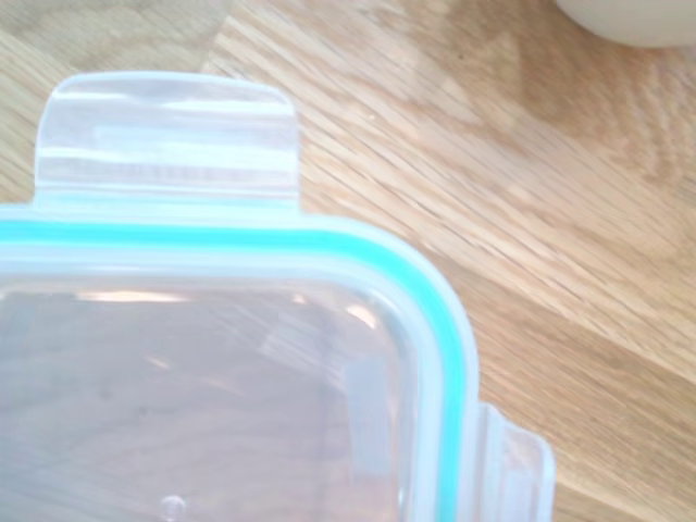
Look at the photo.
What's the distance to the point at (x=639, y=411) from the camera position? No need to be exact. 22 cm
Find the distance between the point at (x=322, y=161) and the camera. No need to be exact. 19 cm
depth from camera for the point at (x=374, y=119)
No need to be exact. 19 cm
Is the point at (x=115, y=398) further away from the camera than the point at (x=618, y=495)? no
Is the point at (x=353, y=506) out past 10 cm from the camera? yes
How far back from the lens is the point at (x=303, y=402)? No need to be exact. 20 cm
Now find how far the point at (x=639, y=411) is from the point at (x=303, y=402). No need to be exact. 12 cm
